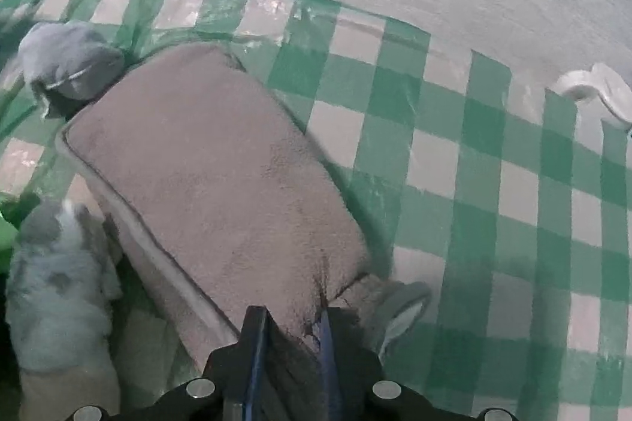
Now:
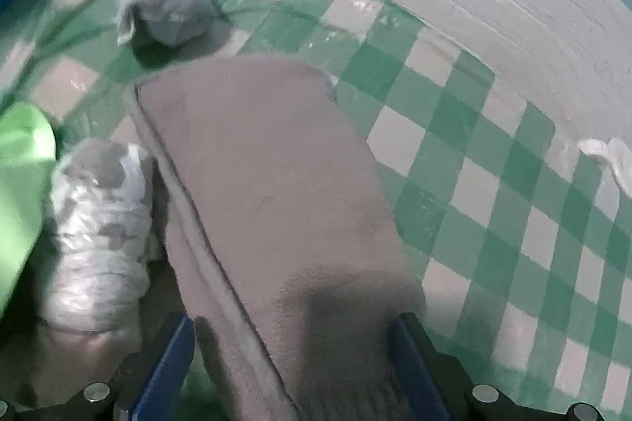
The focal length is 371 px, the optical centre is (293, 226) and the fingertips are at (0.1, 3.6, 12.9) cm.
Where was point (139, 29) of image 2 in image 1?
[55, 98]
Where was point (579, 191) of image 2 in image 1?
[555, 133]
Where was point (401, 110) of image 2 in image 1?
[335, 101]
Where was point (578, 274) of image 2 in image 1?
[572, 221]
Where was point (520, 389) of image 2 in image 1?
[527, 359]
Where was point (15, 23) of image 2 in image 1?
out of view
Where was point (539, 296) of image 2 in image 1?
[530, 257]
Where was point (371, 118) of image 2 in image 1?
[305, 116]
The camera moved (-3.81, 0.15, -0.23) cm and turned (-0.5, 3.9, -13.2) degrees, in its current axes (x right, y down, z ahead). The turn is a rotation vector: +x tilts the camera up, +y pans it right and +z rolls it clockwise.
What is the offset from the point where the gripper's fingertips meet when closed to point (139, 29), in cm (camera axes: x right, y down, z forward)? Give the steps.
Match in image 1: (55, 98)
Lens distortion: too large to triangulate
Depth by eye: about 16.0 cm
Right of the camera: about -7.9 cm
Down from the camera: about -10.2 cm
Offset = (right, down, depth) - fingertips = (-7.9, -10.2, 16.0) - (0.1, 3.6, 12.9) = (-8.0, -13.8, 3.1) cm
Between the fingers? no
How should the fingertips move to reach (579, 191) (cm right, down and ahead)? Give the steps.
Match in image 1: (555, 133)
Lens distortion: too large to triangulate
Depth by eye: about 21.1 cm
Right of the camera: about 21.0 cm
Down from the camera: about -2.6 cm
Offset = (right, down, depth) - fingertips = (21.0, -2.6, 21.1) - (0.1, 3.6, 12.9) = (20.9, -6.2, 8.2) cm
Between the fingers? no
